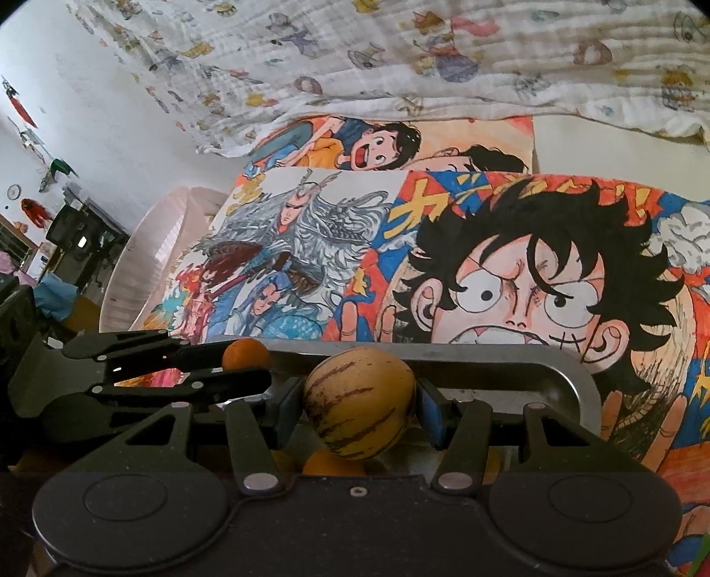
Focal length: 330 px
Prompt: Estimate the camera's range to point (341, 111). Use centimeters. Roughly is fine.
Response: 34 centimeters.

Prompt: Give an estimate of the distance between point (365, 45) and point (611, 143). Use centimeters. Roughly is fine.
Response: 24 centimeters.

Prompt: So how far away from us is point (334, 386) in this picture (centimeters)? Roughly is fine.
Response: 12 centimeters.

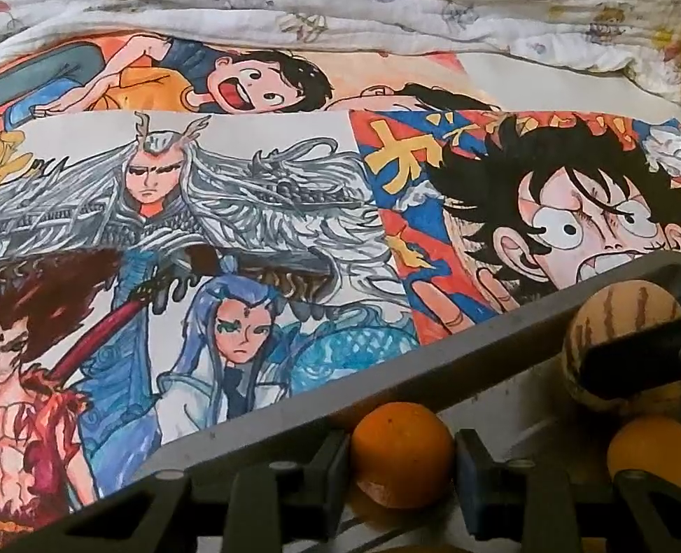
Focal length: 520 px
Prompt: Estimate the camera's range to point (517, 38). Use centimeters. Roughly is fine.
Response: 38 centimeters.

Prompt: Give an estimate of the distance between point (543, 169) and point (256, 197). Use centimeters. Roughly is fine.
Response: 16 centimeters.

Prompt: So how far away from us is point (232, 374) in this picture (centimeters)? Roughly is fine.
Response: 18 centimeters.

